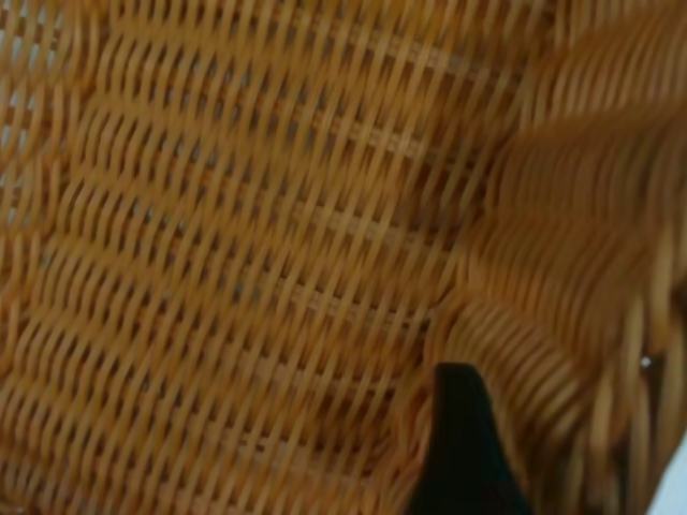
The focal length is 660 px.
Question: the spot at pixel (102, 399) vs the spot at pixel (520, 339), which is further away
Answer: spot at pixel (102, 399)

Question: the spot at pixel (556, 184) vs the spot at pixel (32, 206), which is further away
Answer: spot at pixel (32, 206)

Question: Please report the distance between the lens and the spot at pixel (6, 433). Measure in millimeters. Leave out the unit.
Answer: 213

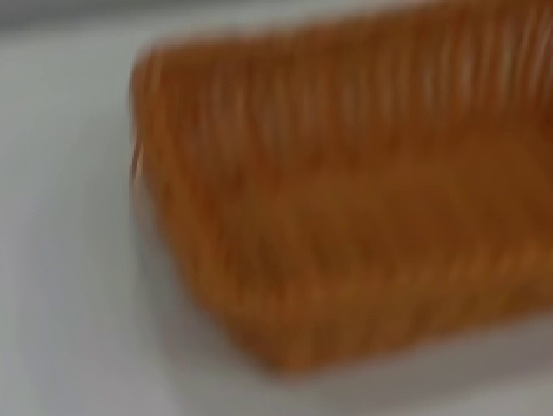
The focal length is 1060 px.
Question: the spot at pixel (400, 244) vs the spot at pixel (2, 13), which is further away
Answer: spot at pixel (2, 13)

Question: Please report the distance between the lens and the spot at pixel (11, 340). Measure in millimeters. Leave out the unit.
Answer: 554

